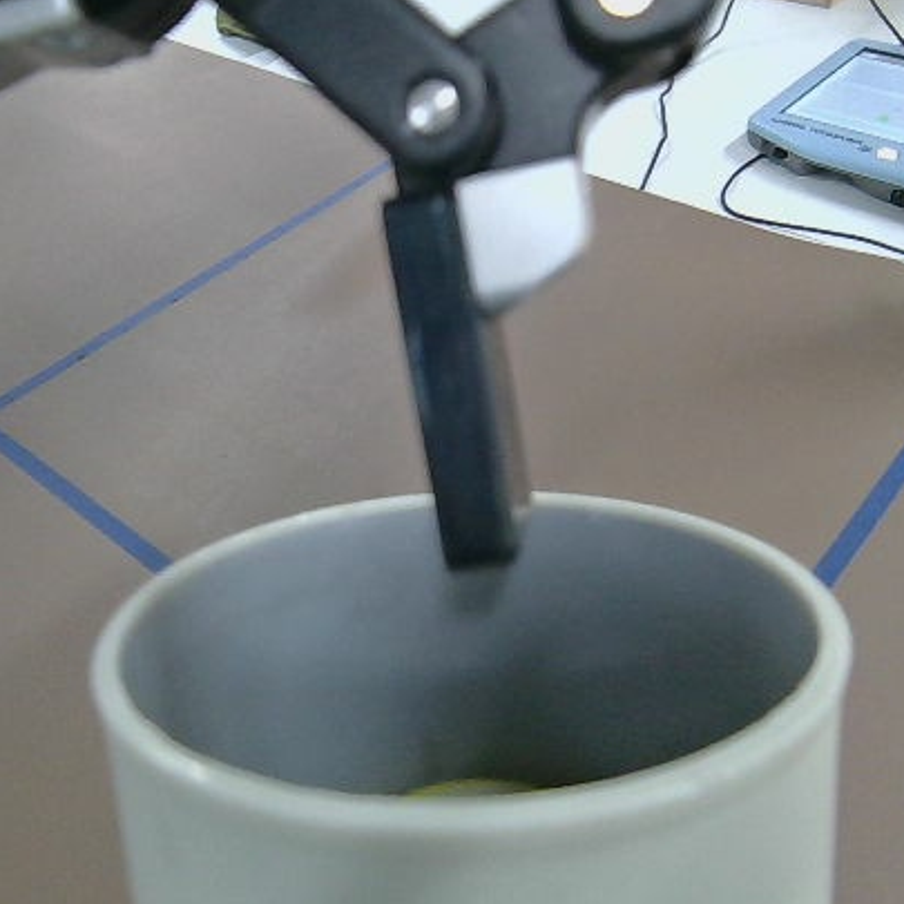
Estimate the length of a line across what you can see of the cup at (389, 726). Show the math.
True size ≈ 8.1 cm
Edges: (106, 726), (838, 726)
Apparent size = 838 − 106 = 732 px
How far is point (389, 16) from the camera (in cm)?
11.8
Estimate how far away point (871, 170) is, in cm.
80.7
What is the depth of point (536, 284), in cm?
12.3
